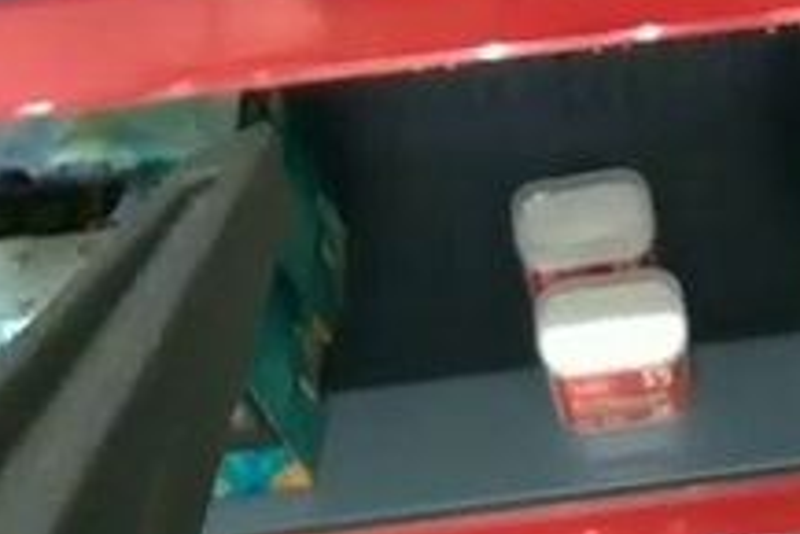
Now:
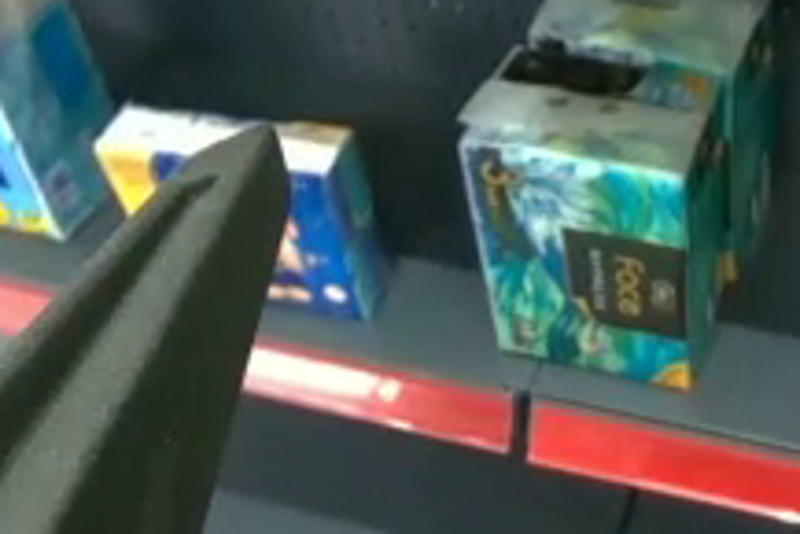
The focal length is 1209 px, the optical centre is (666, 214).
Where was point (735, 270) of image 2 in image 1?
[328, 331]
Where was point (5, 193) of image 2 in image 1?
out of view
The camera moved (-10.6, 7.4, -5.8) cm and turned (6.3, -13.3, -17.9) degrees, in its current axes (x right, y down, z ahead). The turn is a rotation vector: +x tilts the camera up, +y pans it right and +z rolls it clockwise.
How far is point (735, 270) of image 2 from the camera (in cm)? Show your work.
Same point in image 1: (328, 331)
Lens distortion: small
Without the rotation = (328, 331) rotated by (-6.3, 13.3, 17.9) degrees = (571, 394)
Shift in x = 571 - 735 = -164 px
Pixels from centre = 571 - 666 = -95 px
Depth = (focal length * move right - pixels from centre * move ahead) / shift = (1209 * (-10.6) - (-95) * (-5.8)) / (-164) = (-12815.4 - 551) / (-164) = -13366.4 / (-164) = 81.5 cm
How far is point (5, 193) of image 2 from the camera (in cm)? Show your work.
Same point in image 1: out of view, so can't triangulate
Depth by eye: about 82.4 cm
